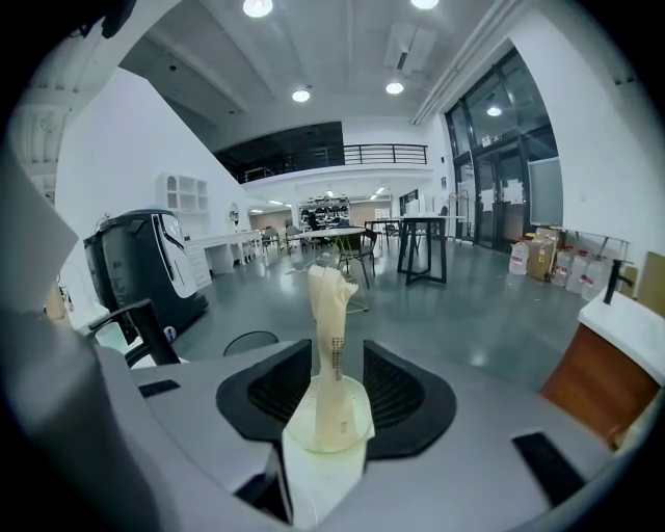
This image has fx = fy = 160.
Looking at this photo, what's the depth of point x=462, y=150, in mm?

about 3420 mm

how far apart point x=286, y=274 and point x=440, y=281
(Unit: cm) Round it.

about 215 cm

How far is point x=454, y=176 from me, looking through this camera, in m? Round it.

about 4.02 m

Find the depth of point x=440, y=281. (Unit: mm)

about 1594 mm

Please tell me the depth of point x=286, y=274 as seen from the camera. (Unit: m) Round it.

about 2.42 m

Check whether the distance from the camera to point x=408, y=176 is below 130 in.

no

